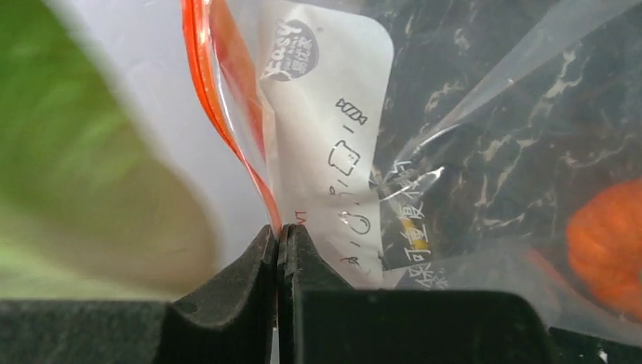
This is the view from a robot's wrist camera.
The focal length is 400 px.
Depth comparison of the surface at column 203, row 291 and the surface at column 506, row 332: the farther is the surface at column 203, row 291.
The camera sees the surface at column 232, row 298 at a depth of 0.079 metres.
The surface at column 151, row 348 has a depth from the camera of 0.030 metres.
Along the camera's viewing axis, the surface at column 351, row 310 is 0.034 metres out.
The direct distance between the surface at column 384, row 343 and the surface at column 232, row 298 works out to 0.054 metres.
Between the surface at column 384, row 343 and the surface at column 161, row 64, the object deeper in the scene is the surface at column 161, row 64.
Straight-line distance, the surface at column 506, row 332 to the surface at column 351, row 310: 0.013 metres.
